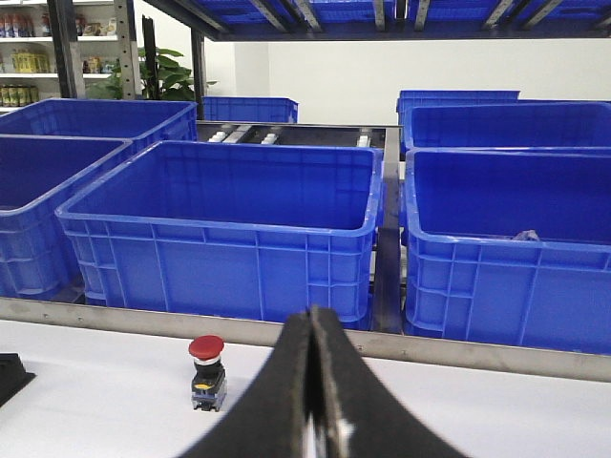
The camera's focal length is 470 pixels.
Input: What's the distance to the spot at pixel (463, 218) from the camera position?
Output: 0.845 meters
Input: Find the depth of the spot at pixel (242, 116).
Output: 2.193 meters
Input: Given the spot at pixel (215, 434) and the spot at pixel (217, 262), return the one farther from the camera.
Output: the spot at pixel (217, 262)
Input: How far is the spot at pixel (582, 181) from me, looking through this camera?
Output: 0.776 meters
